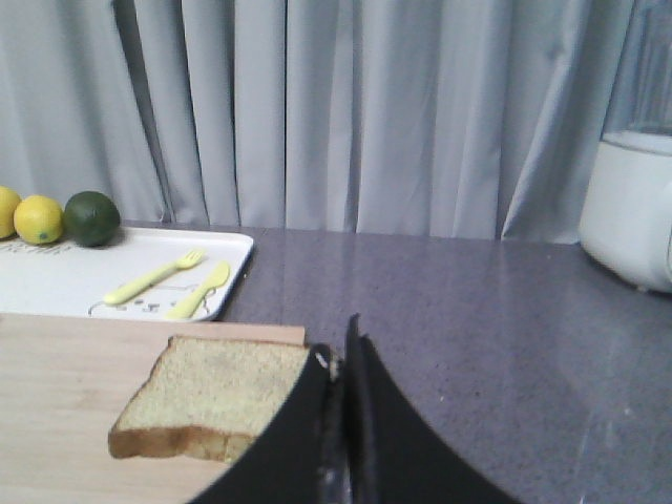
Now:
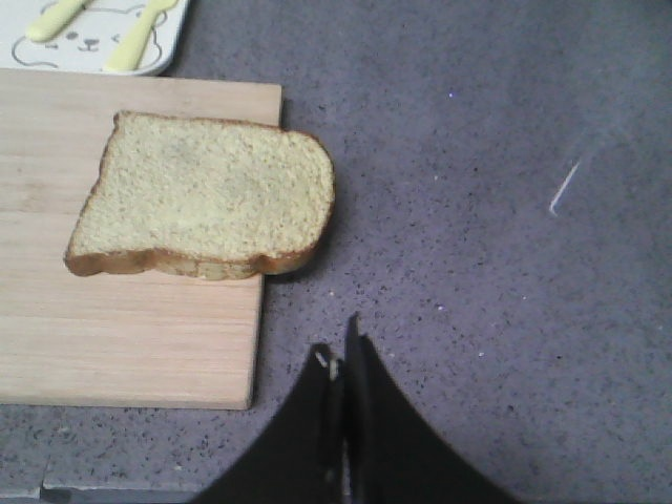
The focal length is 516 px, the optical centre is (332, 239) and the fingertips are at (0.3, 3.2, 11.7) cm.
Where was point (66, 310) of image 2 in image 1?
[98, 484]
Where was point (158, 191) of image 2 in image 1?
[198, 386]
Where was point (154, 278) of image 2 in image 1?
[184, 462]
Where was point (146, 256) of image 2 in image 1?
[181, 435]
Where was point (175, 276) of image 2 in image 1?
[203, 461]
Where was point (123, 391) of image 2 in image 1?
out of view
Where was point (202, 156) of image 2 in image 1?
[238, 364]
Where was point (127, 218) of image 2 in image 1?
[169, 405]
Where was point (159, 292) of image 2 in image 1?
[186, 472]
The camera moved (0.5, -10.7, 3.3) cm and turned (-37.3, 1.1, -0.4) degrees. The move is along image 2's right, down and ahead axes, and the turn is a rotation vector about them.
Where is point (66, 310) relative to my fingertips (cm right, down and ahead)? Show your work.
Same point in image 1: (98, 484)
Lens distortion: small
Without the rotation = (98, 484) rotated by (37.3, -1.1, 0.4) degrees = (104, 129)
Disparity in y = 129 - 310 = -181 px
Pixels from centre = 129 - 239 = -110 px
Depth = (focal length × move down - pixels from centre × move ahead) / disparity = (516 × (-10.7) - (-110) × 3.3) / (-181) = (-5521.2 - (-363)) / (-181) = -5158.2 / (-181) = 28.5 cm
Right of the camera ≈ -14.5 cm
Down from the camera ≈ 3.9 cm
Offset = (right, down, depth) - fingertips = (-14.5, 3.9, 28.5) - (0.3, 3.2, 11.7) = (-14.8, 0.7, 16.8) cm
Between the fingers? no
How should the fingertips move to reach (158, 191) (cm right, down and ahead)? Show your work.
Same point in image 1: (198, 386)
Lens distortion: small
Without the rotation = (198, 386) rotated by (37.3, -1.1, 0.4) degrees = (183, 36)
Disparity in y = 36 - 191 = -155 px
Pixels from centre = 36 - 239 = -203 px
Depth = (focal length × move down - pixels from centre × move ahead) / disparity = (516 × (-10.7) - (-203) × 3.3) / (-155) = (-5521.2 - (-669.9)) / (-155) = -4851.3 / (-155) = 31.3 cm
Right of the camera = (x - centre x) × depth / focal length = (158 - 332) × 31.3 / 516 = -10.6 cm
Down from the camera = (y - centre y) × depth / focal length = (191 - 239) × 31.3 / 516 = -2.9 cm
Offset = (right, down, depth) - fingertips = (-10.6, -2.9, 31.3) - (0.3, 3.2, 11.7) = (-10.9, -6.1, 19.6) cm
Between the fingers? no
